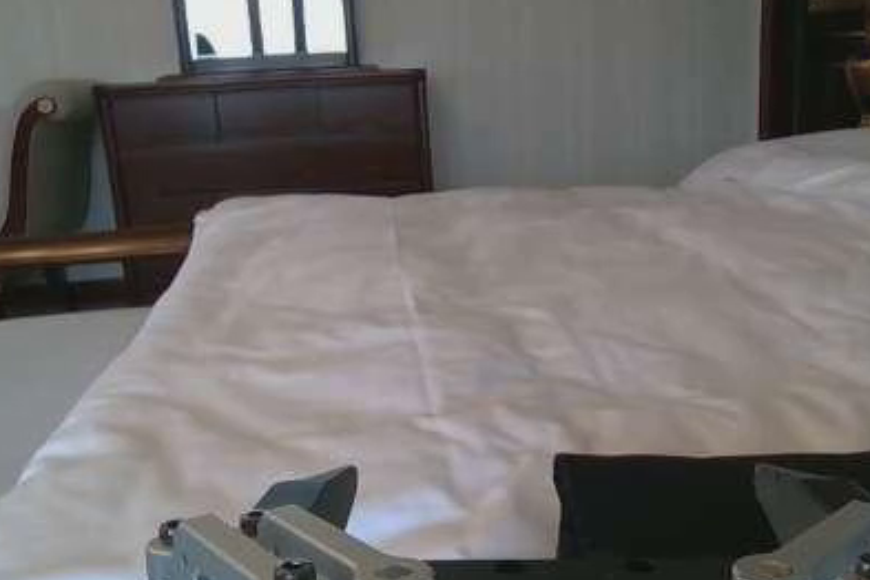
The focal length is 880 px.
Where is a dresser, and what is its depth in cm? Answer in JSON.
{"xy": [189, 140], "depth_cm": 309.4}
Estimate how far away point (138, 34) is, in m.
3.407
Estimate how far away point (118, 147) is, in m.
3.053
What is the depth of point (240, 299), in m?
1.018
